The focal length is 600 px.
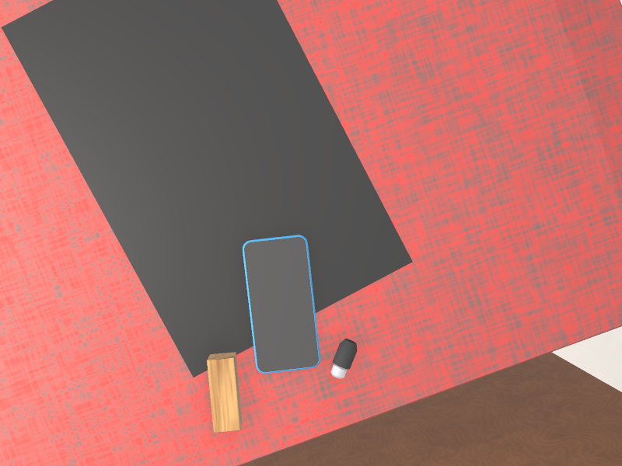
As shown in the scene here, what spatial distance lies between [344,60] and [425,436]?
79.1 cm

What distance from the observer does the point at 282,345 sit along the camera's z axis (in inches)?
26.43

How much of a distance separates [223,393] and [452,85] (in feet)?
1.397

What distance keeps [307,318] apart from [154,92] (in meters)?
0.304

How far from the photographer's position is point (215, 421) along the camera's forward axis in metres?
0.654

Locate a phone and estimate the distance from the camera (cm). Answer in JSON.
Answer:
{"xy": [281, 304], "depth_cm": 66.9}

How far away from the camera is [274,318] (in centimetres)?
67.0

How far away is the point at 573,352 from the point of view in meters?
1.649

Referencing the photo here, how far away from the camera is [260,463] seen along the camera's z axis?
1315 millimetres

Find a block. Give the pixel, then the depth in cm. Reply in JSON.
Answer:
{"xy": [225, 392], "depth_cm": 65.3}

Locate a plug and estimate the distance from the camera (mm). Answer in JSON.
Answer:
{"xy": [344, 358], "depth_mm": 662}

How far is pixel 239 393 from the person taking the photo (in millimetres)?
679

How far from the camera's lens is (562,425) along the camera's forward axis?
102.3cm

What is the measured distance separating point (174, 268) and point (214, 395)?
14.7 cm

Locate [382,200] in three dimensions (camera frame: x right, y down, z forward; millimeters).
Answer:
(80, -36, 676)

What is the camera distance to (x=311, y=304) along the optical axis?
0.670m

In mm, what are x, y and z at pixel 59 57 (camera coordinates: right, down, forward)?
(-276, -192, 657)
